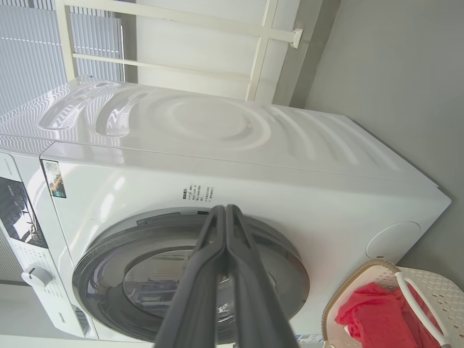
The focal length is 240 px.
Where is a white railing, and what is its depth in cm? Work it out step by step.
Location: (262, 30)
Edges: (62, 50), (266, 50)
Size in the image = 266 − 62 = 204 px
Real size ≈ 94.6 cm
Distance = focal length × real size / size in the image = 240 × 94.6 / 204 = 111.3 cm
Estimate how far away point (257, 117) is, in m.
0.61
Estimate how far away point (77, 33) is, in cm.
114.2
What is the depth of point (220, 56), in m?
1.23
